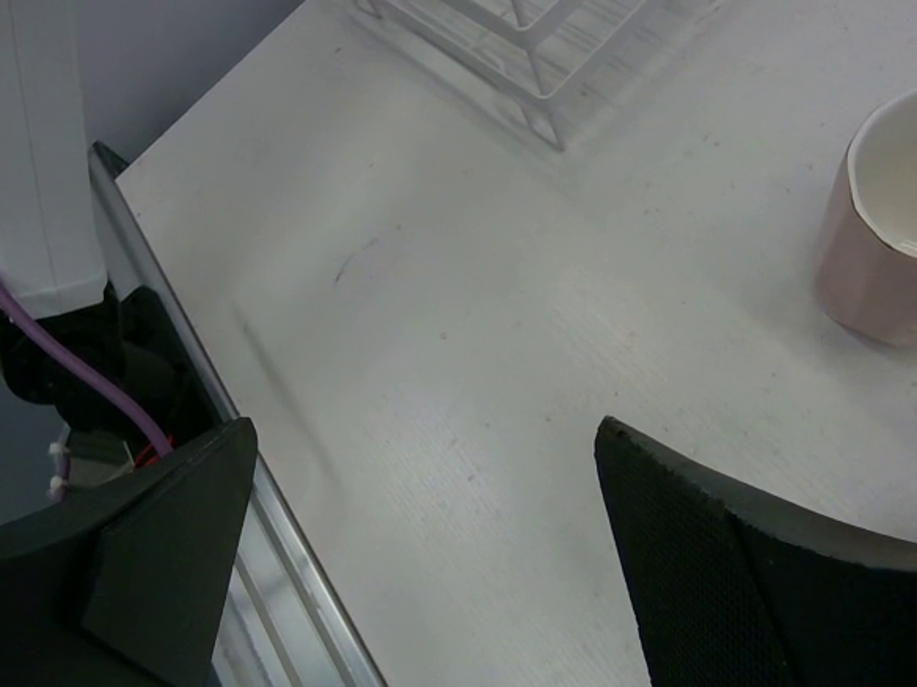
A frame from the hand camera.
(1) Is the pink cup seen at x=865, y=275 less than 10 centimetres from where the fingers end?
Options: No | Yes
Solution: No
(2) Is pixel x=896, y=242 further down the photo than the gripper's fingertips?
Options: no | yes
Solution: no
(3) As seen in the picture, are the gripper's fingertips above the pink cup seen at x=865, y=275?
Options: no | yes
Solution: no
